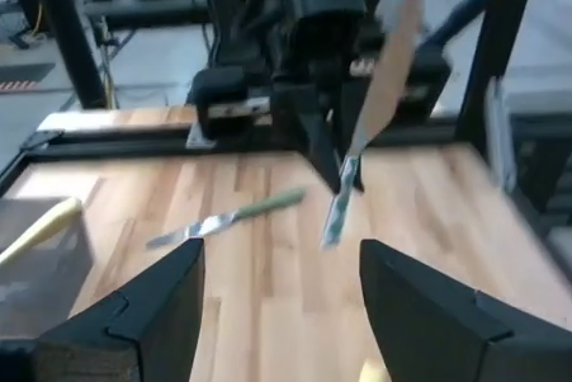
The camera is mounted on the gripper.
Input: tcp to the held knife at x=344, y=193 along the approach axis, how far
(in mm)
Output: Estimated 150 millimetres.
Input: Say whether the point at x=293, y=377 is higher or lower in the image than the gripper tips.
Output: In the image, the point at x=293, y=377 appears lower than the gripper tips.
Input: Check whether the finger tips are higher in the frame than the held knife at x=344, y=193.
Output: No.
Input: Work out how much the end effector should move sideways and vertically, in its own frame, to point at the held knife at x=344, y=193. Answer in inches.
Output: It's 2.1 inches right and 1.6 inches down.
